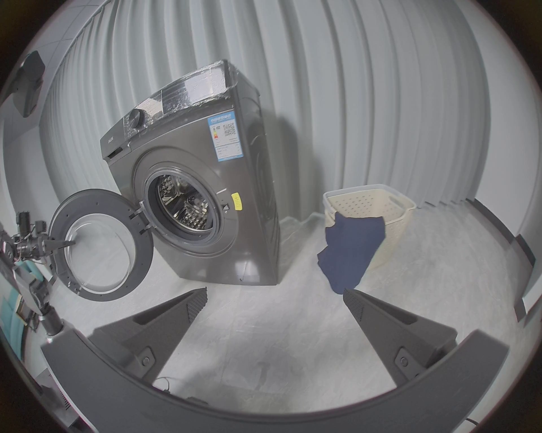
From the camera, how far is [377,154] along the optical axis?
0.792 metres

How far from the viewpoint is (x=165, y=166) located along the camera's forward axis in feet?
1.230

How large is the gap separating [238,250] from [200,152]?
13.96 inches

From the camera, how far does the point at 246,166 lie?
1.154 feet

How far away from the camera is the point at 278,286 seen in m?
0.673

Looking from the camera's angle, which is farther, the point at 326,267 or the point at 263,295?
the point at 263,295

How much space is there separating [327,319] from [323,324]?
0.025 metres

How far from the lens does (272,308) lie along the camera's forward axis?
0.585 metres

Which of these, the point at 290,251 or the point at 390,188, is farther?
the point at 290,251

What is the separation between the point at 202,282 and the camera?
0.736 meters

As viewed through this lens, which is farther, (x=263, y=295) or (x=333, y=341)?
(x=263, y=295)

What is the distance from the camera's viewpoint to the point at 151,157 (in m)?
0.356

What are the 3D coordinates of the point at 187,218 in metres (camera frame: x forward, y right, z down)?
(0.775, -0.487, 0.013)

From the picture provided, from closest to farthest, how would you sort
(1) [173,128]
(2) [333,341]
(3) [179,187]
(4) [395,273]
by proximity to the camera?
(1) [173,128], (2) [333,341], (4) [395,273], (3) [179,187]

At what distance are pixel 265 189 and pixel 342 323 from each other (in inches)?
24.42

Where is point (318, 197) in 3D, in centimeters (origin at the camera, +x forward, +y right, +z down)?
(103.3, 33.7, -13.7)

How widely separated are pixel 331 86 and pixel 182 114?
0.746 meters

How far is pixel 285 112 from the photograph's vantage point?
700 mm

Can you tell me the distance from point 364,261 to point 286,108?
2.700ft

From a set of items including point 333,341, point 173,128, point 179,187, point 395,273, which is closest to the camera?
point 173,128

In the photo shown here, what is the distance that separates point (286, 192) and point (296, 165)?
241mm

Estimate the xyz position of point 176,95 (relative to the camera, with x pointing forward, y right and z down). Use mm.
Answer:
(248, -226, -290)

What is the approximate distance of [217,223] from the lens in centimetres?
47.1
